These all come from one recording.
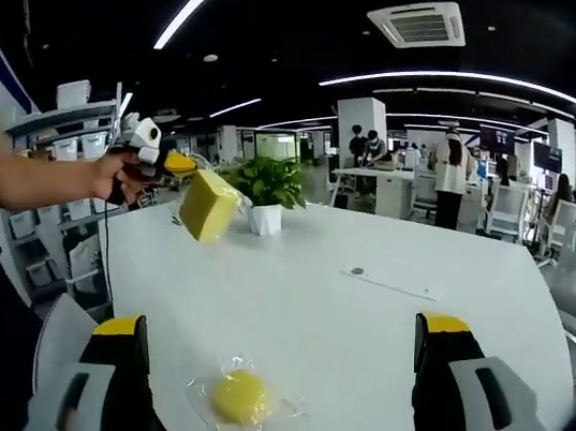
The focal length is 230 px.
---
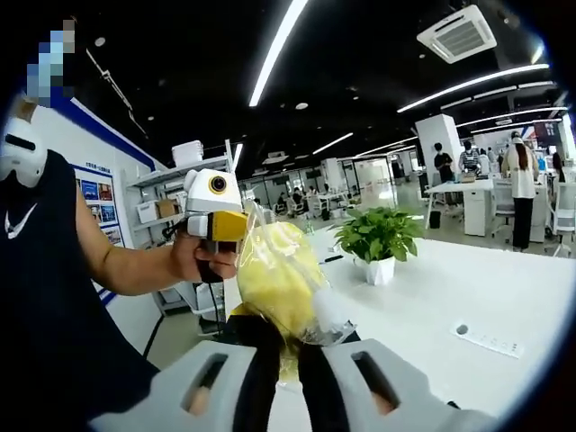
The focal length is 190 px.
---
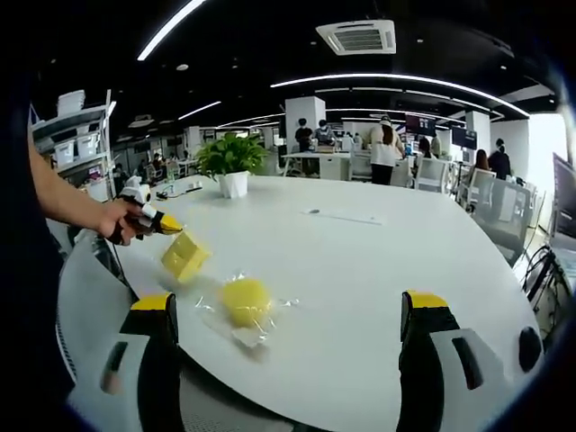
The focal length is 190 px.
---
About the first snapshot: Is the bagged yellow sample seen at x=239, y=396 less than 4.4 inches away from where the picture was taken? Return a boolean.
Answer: false
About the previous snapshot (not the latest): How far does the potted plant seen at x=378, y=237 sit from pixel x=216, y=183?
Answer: 23.8 inches
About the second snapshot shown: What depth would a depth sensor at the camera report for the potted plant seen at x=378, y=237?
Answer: 25.5 inches
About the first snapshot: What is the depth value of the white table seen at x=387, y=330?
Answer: 15.1 inches
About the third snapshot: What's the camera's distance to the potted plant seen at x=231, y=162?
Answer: 32.8 inches
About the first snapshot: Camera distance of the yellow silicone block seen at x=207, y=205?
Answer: 11.1 inches
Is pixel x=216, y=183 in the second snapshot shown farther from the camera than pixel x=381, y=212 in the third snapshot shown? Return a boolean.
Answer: false
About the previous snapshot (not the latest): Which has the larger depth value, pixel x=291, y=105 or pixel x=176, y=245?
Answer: pixel x=291, y=105
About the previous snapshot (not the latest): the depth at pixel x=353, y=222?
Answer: 28.6 inches
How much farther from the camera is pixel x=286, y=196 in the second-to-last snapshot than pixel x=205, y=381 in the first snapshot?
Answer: 231.7 inches
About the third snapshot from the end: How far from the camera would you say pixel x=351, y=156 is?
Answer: 220.9 inches
